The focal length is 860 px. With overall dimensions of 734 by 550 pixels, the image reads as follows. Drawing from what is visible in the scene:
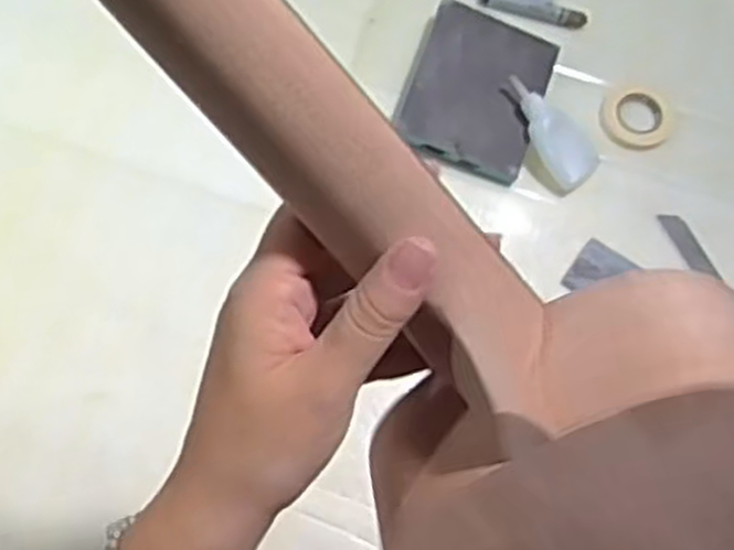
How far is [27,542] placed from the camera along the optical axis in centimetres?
52.4

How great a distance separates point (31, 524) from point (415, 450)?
1.129 feet

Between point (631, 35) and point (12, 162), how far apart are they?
0.486m

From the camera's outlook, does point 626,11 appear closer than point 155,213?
No

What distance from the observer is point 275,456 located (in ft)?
0.870

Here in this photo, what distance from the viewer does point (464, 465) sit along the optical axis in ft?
0.920

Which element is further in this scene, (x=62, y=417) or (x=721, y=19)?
(x=721, y=19)

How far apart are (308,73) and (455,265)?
7.8cm

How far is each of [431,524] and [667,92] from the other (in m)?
0.517

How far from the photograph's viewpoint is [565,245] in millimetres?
651

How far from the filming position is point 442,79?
0.660 metres

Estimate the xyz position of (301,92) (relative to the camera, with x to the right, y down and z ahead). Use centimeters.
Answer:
(-1.9, -4.9, 24.4)

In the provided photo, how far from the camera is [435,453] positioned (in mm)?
293

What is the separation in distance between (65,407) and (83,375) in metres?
0.025

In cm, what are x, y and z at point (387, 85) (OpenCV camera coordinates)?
(1.3, -14.3, 70.0)

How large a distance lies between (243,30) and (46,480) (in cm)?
40.9

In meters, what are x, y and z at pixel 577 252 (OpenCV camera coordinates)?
(0.147, -0.012, 0.648)

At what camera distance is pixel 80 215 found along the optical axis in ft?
1.949

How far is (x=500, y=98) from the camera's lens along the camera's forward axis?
0.671 m

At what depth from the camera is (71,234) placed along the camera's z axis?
0.591 m
